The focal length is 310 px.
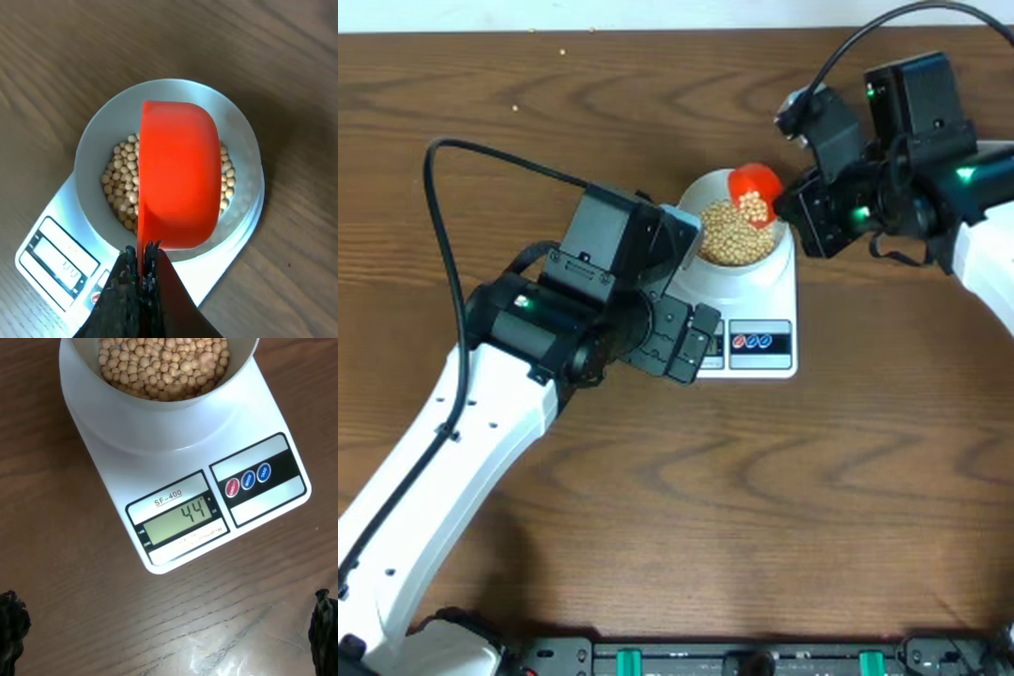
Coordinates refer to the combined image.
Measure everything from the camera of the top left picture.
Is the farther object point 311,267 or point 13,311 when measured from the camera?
point 13,311

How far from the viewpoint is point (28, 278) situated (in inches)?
10.41

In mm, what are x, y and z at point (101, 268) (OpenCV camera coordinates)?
(-56, 83, 250)

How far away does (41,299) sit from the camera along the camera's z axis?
0.274 m

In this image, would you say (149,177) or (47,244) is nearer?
(149,177)

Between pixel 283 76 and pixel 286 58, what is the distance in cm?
1.7

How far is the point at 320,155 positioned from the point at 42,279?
0.851ft

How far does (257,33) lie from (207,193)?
0.795ft

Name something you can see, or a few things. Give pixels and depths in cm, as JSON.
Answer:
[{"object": "bowl", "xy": [248, 136], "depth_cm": 19.2}, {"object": "orange scoop", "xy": [180, 173], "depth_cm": 10.0}]

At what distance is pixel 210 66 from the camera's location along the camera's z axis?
0.962ft

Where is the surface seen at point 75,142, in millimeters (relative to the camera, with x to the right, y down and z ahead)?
(-95, -26, 301)

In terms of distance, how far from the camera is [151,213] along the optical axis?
9.8 centimetres

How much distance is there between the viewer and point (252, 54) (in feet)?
0.947

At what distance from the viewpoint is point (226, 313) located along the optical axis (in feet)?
0.815

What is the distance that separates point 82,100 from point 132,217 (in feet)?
0.500

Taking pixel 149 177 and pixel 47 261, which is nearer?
pixel 149 177

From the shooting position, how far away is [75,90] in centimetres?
31.3

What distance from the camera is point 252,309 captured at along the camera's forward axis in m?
0.246
